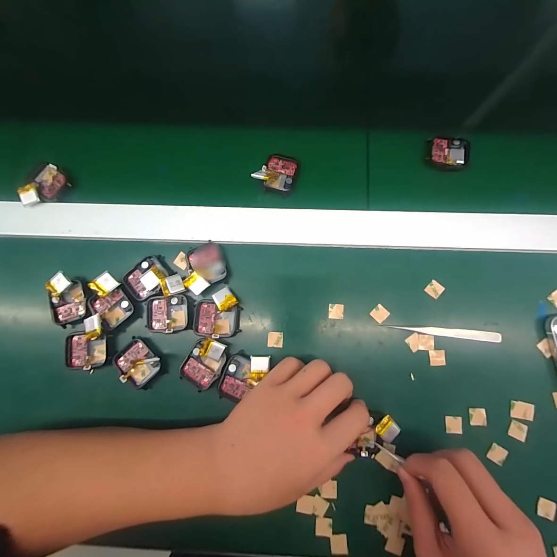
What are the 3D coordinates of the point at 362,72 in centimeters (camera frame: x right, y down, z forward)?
(29.8, -73.2, 96.3)

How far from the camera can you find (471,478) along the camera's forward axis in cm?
19.3

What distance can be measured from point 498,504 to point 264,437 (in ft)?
0.53

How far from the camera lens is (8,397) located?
11.30 inches

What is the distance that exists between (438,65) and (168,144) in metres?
0.90

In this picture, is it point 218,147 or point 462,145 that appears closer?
point 462,145

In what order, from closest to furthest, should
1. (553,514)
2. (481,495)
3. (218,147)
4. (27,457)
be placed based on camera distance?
(481,495) < (27,457) < (553,514) < (218,147)

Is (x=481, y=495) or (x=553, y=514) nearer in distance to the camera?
(x=481, y=495)

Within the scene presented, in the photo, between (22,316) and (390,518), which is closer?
(390,518)

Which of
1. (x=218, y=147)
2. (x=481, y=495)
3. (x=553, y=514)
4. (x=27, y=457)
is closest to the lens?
(x=481, y=495)

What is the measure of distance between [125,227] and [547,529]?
0.59m

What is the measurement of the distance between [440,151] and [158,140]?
447mm

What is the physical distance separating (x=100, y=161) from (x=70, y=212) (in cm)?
10.0

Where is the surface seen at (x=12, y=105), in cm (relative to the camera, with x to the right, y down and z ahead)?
(-77.2, -50.3, 78.6)

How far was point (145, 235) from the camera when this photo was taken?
0.43 m

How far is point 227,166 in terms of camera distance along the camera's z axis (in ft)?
1.98

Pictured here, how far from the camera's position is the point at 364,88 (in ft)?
3.24

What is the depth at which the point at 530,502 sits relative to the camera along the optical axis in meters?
0.25

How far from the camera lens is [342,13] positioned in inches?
34.37

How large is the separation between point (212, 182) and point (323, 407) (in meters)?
0.51

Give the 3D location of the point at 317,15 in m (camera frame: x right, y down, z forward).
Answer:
(0.128, -0.852, 0.880)

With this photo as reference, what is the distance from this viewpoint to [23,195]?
294 mm

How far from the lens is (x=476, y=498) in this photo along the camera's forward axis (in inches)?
7.31
